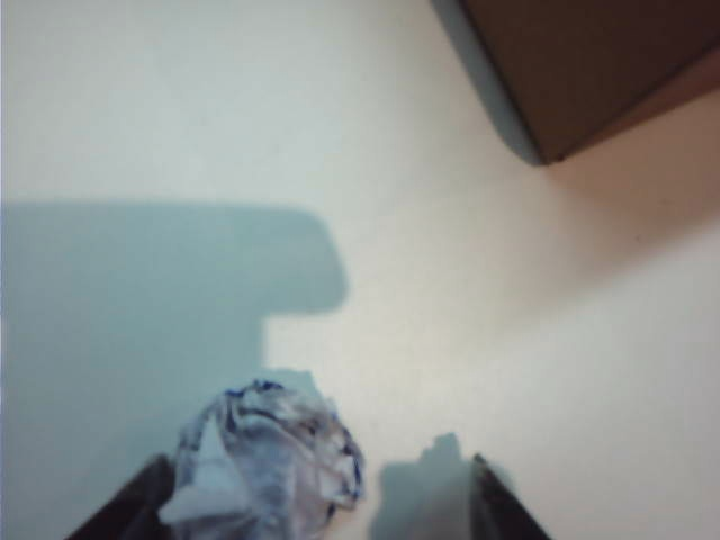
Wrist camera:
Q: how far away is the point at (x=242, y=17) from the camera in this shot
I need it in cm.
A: 12.2 centimetres
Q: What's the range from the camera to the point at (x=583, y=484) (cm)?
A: 11.8 centimetres
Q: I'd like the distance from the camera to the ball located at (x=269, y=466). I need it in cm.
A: 8.9 centimetres
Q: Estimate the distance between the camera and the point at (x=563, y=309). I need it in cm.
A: 12.2 centimetres
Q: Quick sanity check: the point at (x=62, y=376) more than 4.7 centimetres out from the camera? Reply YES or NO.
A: YES
